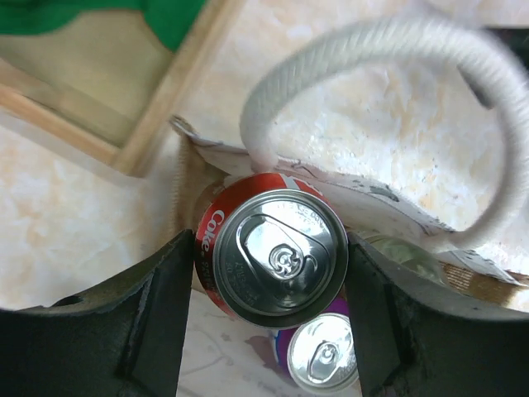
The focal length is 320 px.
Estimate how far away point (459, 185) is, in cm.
34.4
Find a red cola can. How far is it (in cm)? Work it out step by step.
Position in the image: (270, 243)
Opposite edges: (197, 234), (346, 266)
Size in the image = sqrt((346 - 197)^2 + (266 - 234)^2) = 152 px
True size: about 6.0 cm
Depth = focal length * true size / size in the image = 320 * 6.0 / 152 = 12.6 cm
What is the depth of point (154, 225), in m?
0.30
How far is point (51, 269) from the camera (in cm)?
28.9
